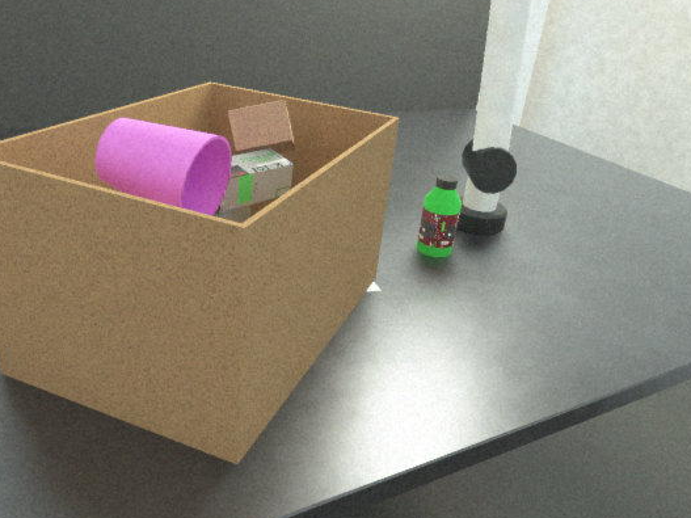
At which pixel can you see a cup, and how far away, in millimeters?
(165, 164), 513 millimeters

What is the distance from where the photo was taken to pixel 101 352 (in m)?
0.52

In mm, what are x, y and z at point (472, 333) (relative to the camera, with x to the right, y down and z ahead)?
(153, 90, 746)

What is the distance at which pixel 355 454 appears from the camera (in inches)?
21.49

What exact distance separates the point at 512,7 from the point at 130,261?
2.195 feet

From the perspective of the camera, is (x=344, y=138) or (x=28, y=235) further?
(x=344, y=138)

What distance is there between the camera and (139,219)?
0.45 m

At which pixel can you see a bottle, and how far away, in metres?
(439, 218), 0.898 metres

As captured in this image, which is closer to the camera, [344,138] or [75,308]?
[75,308]

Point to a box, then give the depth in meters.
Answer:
(262, 127), 0.664 meters

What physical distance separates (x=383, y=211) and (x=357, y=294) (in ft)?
0.36

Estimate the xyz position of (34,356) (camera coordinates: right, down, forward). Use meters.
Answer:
(-0.285, 0.089, 0.559)

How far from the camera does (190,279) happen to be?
456mm

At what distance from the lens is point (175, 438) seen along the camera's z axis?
1.753ft

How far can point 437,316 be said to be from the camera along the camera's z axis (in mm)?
772

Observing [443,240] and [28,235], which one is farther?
[443,240]

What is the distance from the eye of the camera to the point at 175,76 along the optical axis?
138.3 cm

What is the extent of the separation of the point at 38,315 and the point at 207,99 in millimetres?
387

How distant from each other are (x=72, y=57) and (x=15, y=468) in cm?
100.9

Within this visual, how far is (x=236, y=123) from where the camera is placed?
2.173 feet
